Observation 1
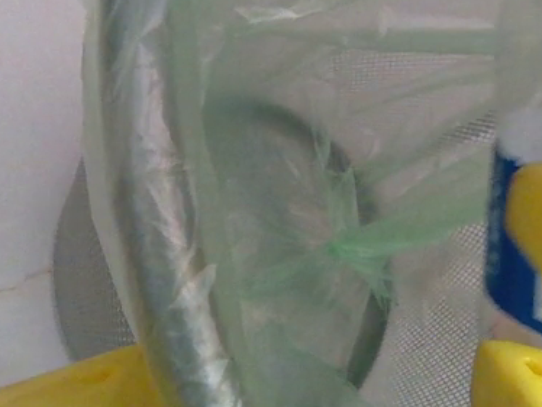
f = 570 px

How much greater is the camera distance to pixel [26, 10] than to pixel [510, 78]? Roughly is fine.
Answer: Taking pixel [510, 78] as the reference, pixel [26, 10] is farther away by 103 mm.
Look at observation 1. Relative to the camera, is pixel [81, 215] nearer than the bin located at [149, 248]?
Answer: no
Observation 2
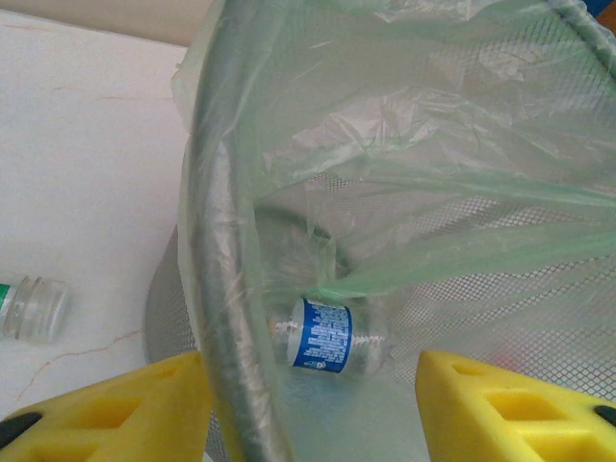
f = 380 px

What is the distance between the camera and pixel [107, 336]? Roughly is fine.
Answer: The camera sees pixel [107, 336] at a depth of 283 mm.
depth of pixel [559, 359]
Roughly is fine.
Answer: The distance from the camera to pixel [559, 359] is 221 mm.
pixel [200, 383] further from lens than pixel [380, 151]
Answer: no
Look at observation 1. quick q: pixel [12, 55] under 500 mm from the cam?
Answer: yes
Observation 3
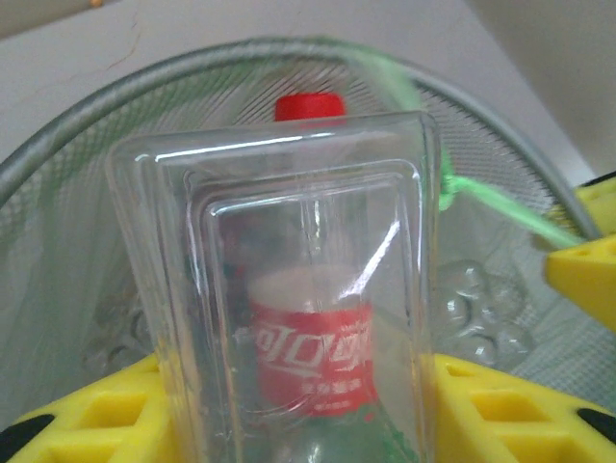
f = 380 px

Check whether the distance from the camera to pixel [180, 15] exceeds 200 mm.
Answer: yes
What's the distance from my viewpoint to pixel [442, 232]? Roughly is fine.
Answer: The z-distance from the camera to pixel [442, 232] is 190 mm.
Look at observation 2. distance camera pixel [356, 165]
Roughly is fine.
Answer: The estimated depth of pixel [356, 165] from the camera is 240 mm.
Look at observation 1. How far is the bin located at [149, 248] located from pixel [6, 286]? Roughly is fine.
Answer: The Euclidean distance from the bin located at [149, 248] to pixel [6, 286] measures 266 mm.
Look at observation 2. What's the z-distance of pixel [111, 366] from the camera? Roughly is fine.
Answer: From the lens, pixel [111, 366] is about 279 mm away.
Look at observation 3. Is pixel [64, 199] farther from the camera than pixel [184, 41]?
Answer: no
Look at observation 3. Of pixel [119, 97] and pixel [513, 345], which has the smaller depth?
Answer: Of pixel [119, 97] and pixel [513, 345], nearest the camera position is pixel [119, 97].
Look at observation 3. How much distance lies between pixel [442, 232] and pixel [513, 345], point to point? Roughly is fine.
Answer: Pixel [513, 345] lies at a distance from pixel [442, 232] of about 62 mm.
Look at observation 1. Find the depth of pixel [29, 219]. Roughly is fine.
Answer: Along the camera's viewing axis, pixel [29, 219] is 316 mm out.
